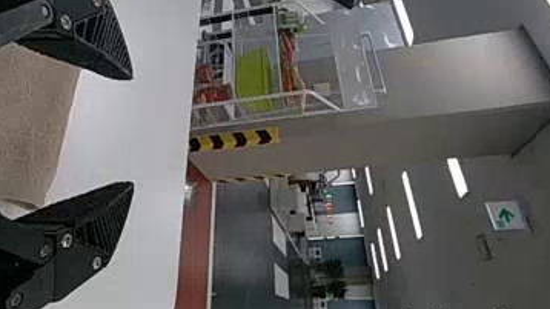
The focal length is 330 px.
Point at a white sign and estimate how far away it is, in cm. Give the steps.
Pixel: (504, 211)
Endpoints: (506, 202), (506, 229)
Size in pixels = 229 − 202 = 27 px
True size ≈ 22.9 cm
Distance = focal length × true size ÷ size in pixels = 330 × 22.9 ÷ 27 = 279.9 cm
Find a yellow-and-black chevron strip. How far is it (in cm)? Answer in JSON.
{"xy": [252, 137], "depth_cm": 259.9}
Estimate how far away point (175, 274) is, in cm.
59.1
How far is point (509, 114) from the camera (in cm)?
229.3
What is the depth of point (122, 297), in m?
0.441
